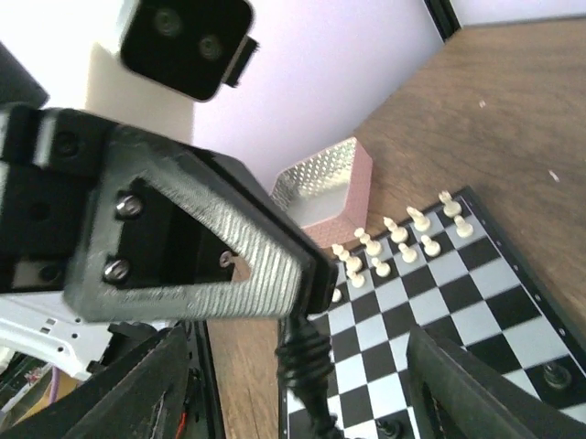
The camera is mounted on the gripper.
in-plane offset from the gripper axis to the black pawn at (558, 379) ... 7 inches right, 5 inches down
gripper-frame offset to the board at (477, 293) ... 6 inches right, 5 inches down, 8 inches forward
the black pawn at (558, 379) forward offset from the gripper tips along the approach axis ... 4 inches
